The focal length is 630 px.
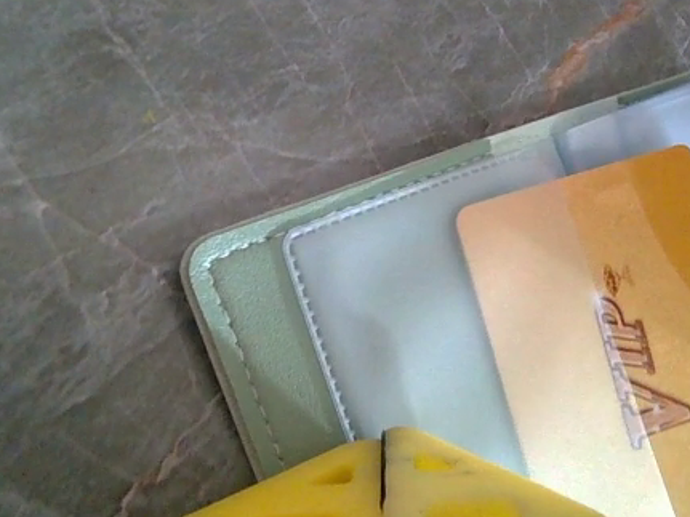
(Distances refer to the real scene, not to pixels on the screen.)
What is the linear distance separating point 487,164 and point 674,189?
39 millimetres

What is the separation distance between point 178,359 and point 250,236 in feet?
0.067

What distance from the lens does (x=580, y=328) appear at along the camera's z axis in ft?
0.363

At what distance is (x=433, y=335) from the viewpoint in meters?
0.103

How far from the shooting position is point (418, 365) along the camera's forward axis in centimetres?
10.2

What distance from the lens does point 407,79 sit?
0.388 ft

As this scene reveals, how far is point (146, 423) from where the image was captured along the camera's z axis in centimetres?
8.6

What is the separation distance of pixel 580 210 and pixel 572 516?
0.063m

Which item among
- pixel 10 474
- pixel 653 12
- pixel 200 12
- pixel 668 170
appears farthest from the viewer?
pixel 653 12

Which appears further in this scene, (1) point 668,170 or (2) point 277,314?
(1) point 668,170

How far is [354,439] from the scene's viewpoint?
97 mm

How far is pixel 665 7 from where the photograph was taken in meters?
0.168

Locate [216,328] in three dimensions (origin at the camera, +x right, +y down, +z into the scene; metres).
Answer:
(-0.018, 0.010, 0.091)

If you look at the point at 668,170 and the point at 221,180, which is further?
the point at 668,170

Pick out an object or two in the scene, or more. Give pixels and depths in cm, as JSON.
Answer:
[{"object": "credit card", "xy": [602, 344], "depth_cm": 11.2}, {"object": "card holder", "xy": [242, 330], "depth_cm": 9.2}]

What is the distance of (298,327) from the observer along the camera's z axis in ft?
0.314

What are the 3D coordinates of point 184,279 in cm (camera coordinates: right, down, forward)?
(-2.3, 0.3, 9.2)
